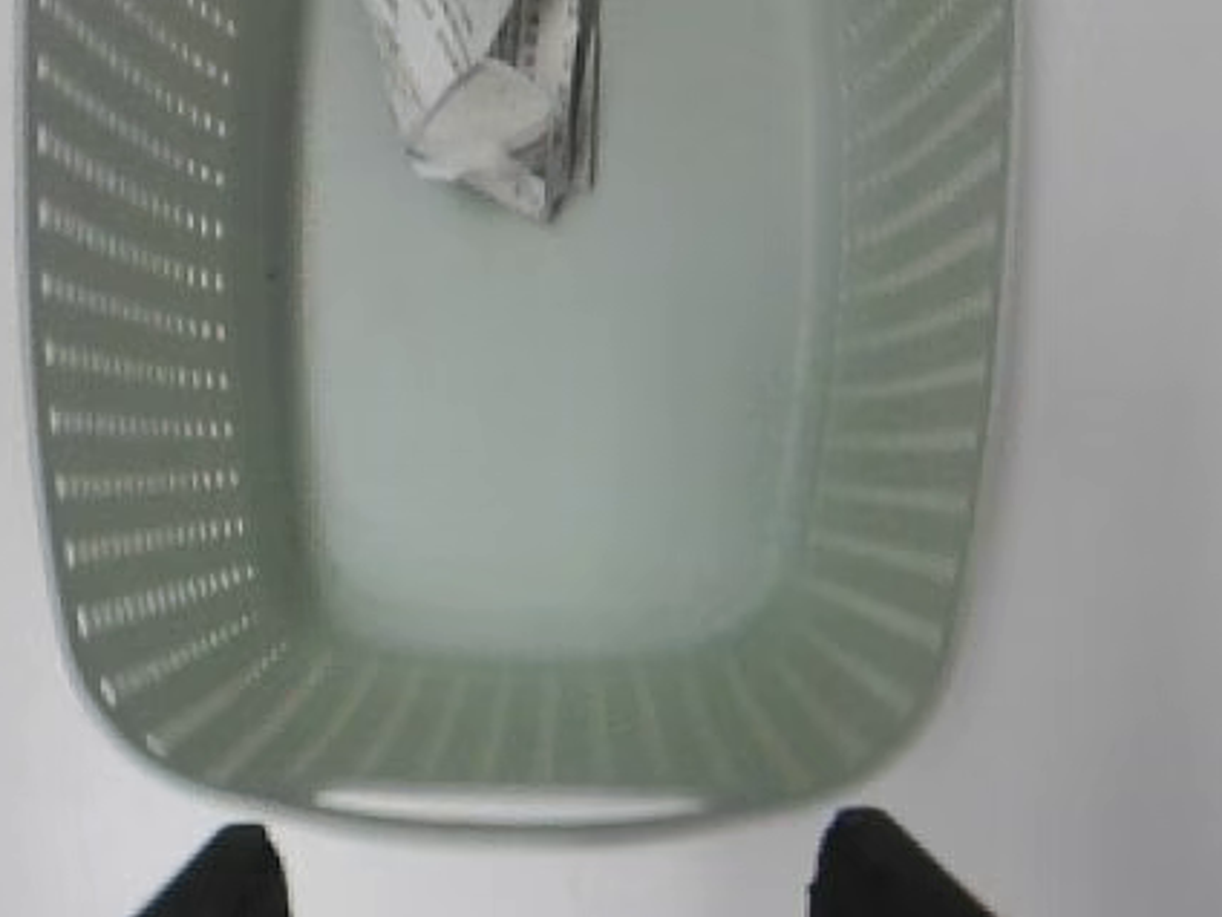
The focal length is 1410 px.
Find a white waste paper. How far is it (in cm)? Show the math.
Pixel: (494, 76)
Endpoints: (393, 109), (598, 109)
Size in the image = 598 − 393 = 205 px
True size ≈ 4.2 cm
Depth = focal length × true size / size in the image = 1410 × 4.2 / 205 = 28.9 cm
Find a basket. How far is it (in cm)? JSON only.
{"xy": [456, 514], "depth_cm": 30.8}
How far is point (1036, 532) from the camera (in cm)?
30.6
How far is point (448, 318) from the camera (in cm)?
30.2
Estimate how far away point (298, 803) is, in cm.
23.4
